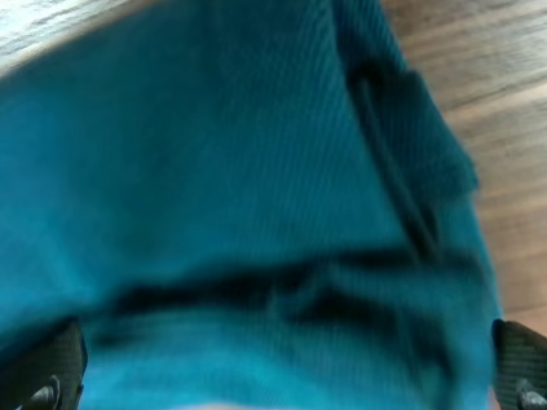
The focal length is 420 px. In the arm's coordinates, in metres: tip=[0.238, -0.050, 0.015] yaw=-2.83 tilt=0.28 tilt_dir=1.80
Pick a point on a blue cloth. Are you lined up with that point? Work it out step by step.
Blue cloth: at (197, 188)
Where the gripper would land: (295, 278)
Gap right in the picture ≈ -0.023 m
Gap up in the picture ≈ 0.024 m
Picture right, in the arm's axes = (cos(yaw), sin(yaw)) = (cos(-2.83), sin(-2.83)) = (-0.952, -0.307)
Picture up, in the arm's axes = (-sin(yaw), cos(yaw)) = (0.307, -0.952)
Move = gap right × picture right + gap up × picture up = -0.023 × (-0.952, -0.307) + 0.024 × (0.307, -0.952) = (0.029, -0.016) m
Target = tip + move = (0.238, -0.050) + (0.029, -0.016) = (0.267, -0.066) m
Length of the move = √(0.029² + (-0.016)²) = 0.033 m
Lined up (within 0.02 m)? 0.033 ≥ 0.02, so no
